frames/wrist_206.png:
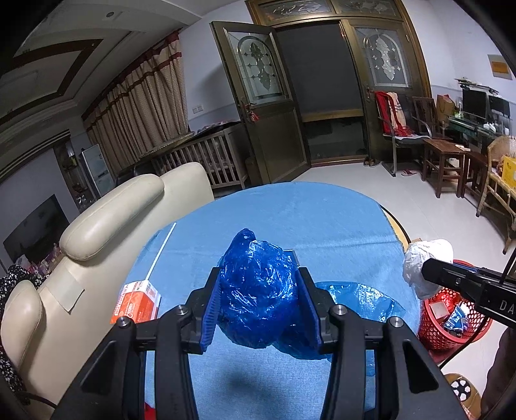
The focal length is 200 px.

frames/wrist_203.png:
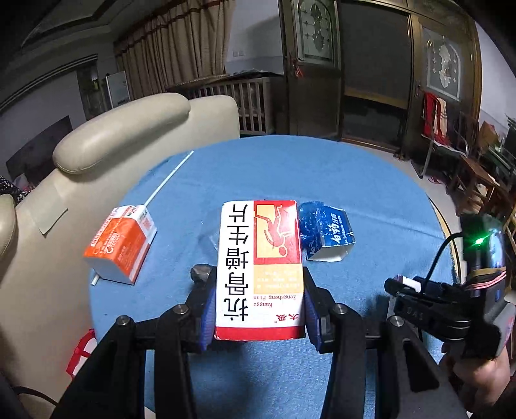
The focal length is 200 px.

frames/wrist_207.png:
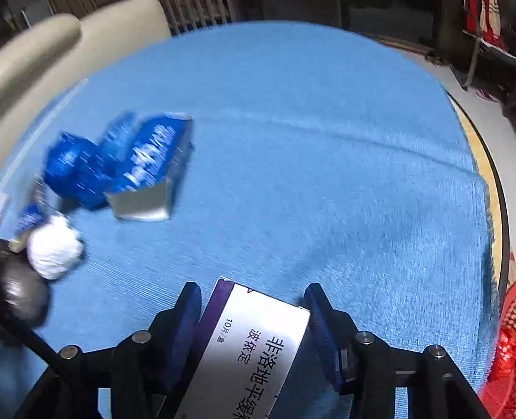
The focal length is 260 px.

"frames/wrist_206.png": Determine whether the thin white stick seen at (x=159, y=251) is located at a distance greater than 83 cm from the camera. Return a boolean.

false

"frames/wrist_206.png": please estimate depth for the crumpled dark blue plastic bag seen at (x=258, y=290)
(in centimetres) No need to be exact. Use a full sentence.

The crumpled dark blue plastic bag seen at (x=258, y=290) lies at roughly 10 cm from the camera.

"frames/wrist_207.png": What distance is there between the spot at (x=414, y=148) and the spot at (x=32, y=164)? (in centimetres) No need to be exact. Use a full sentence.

From the spot at (x=414, y=148) to the spot at (x=32, y=164) it is 53 cm.

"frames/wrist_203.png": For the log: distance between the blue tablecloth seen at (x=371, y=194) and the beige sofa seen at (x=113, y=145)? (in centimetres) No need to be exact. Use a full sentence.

A string stretched from the blue tablecloth seen at (x=371, y=194) to the beige sofa seen at (x=113, y=145) would measure 70 cm.

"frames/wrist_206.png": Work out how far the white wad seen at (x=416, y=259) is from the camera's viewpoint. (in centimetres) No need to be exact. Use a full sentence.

From the lens, the white wad seen at (x=416, y=259) is about 13 cm away.

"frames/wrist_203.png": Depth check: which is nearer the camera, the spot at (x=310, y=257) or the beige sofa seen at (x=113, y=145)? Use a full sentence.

From the camera's viewpoint, the closer of the spot at (x=310, y=257) and the beige sofa seen at (x=113, y=145) is the spot at (x=310, y=257).

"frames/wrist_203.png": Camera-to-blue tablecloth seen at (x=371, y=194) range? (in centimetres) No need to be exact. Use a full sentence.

The distance from the camera to the blue tablecloth seen at (x=371, y=194) is 41 cm.

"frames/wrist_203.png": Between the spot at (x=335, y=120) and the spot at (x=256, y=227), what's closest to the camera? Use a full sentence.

Comparing the spot at (x=335, y=120) with the spot at (x=256, y=227), the nearer to the camera is the spot at (x=256, y=227).

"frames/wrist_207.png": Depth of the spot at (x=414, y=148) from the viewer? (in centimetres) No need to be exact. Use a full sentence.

The spot at (x=414, y=148) is at a depth of 19 cm.

